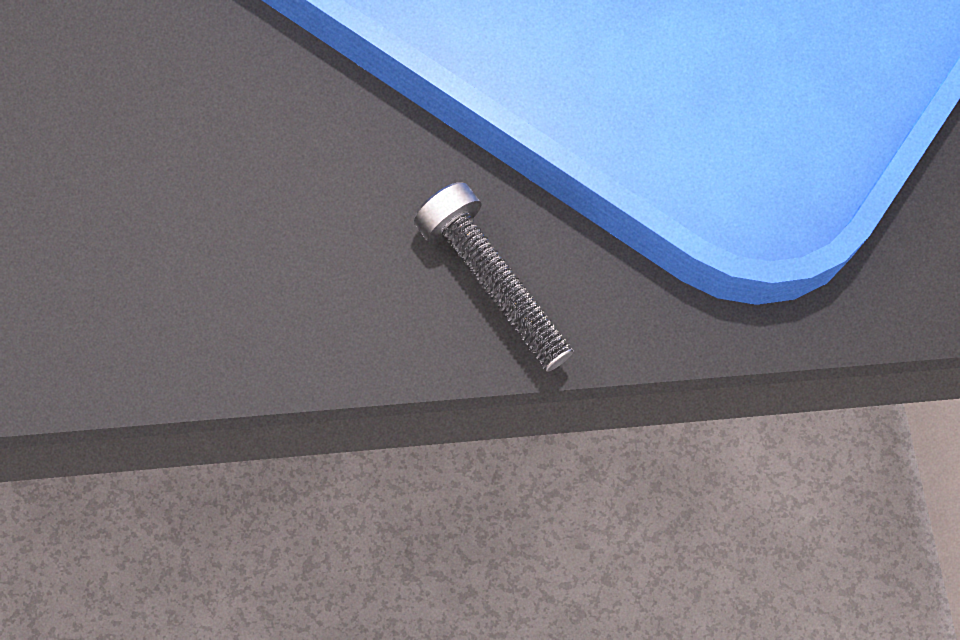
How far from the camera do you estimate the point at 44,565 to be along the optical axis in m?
0.94

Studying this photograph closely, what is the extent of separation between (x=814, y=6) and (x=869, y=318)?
0.273 feet

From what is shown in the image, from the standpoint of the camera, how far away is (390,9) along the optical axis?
1.284 ft

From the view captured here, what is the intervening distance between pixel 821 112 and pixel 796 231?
0.03 metres

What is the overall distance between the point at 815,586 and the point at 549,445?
0.602 ft

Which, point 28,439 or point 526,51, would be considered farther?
point 526,51

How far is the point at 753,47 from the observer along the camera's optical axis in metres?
0.40

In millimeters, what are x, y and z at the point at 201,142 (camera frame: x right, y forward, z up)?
(-65, 376, 42)

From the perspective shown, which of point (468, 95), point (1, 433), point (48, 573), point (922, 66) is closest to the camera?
point (1, 433)

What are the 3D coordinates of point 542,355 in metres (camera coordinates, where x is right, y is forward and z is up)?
(0.014, 0.357, -0.008)

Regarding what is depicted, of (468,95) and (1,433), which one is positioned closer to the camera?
(1,433)

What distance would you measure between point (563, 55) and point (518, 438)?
2.028 ft

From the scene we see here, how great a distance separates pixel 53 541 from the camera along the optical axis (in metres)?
0.94

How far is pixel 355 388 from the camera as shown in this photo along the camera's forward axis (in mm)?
359

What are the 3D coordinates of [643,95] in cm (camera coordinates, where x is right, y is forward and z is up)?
(4.0, 39.0, 5.5)

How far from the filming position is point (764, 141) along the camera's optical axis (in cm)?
38.9

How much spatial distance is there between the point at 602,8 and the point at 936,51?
0.09 metres

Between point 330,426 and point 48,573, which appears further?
point 48,573

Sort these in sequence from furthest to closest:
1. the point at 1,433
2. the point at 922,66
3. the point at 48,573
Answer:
the point at 48,573, the point at 922,66, the point at 1,433

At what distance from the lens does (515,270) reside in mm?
373

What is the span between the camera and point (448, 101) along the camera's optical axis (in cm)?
37.5

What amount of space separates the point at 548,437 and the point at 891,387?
0.61 meters

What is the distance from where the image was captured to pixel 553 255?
1.232 feet
